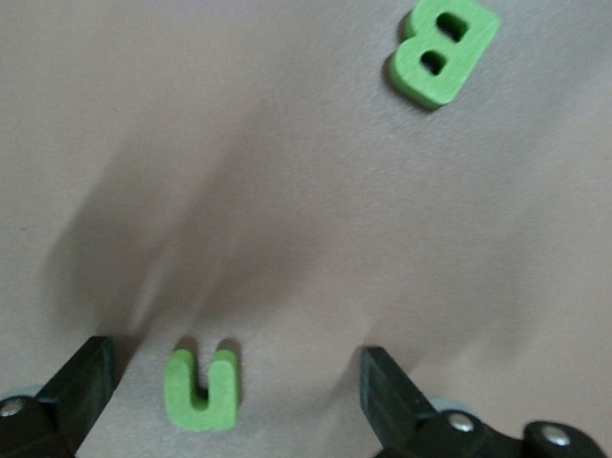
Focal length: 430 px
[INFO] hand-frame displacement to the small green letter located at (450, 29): 66 millimeters to the right; 117 millimeters up; 23 millimeters back
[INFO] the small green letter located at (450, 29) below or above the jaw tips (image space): above
